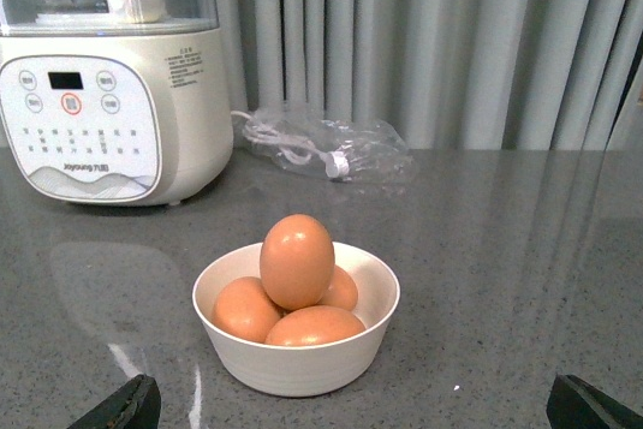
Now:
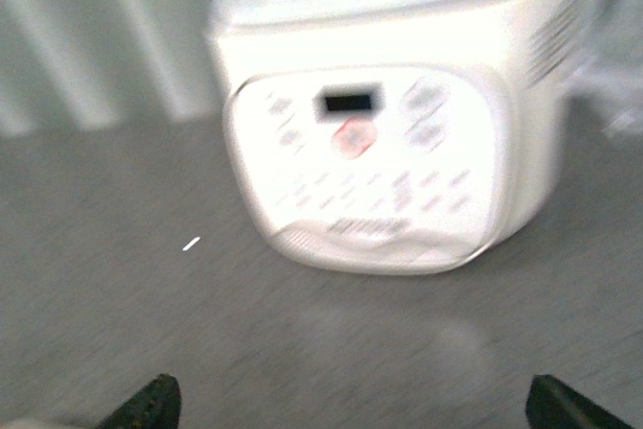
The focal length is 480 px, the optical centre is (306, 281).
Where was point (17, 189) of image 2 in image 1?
out of view
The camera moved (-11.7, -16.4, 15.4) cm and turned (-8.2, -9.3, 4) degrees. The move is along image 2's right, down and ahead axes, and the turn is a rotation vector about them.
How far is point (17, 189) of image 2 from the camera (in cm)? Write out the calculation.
Same point in image 1: out of view, so can't triangulate
Depth by eye ~ 63.9 cm
